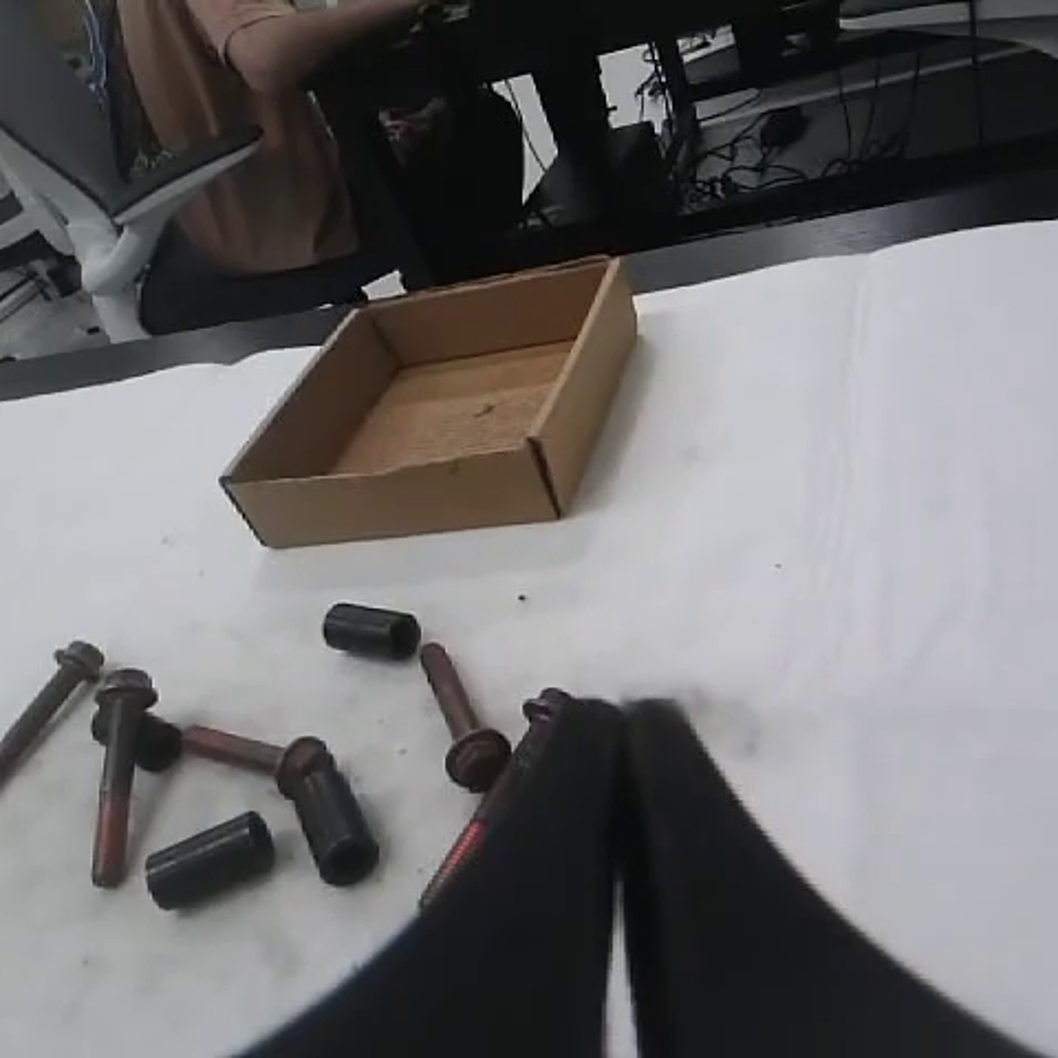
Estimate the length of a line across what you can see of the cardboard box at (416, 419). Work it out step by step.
True size ≈ 17.5 cm
Edges: (239, 455), (617, 380)
Size in the image = √((617 − 239)² + (455 − 380)²) = 385 px
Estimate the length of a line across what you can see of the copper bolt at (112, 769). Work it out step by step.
True size ≈ 7.4 cm
Edges: (92, 881), (131, 671)
Size in the image = √((131 − 92)² + (881 − 671)²) = 214 px
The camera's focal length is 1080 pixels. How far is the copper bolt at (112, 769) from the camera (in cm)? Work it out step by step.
Depth = focal length × true size ÷ size in the image = 1080 × 7.4 ÷ 214 = 37.3 cm
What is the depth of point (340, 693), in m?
0.394
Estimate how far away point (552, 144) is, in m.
2.077
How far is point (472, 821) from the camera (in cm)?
32.3
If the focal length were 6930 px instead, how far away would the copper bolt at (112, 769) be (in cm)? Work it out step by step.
Depth = focal length × true size ÷ size in the image = 6930 × 7.4 ÷ 214 = 239.6 cm
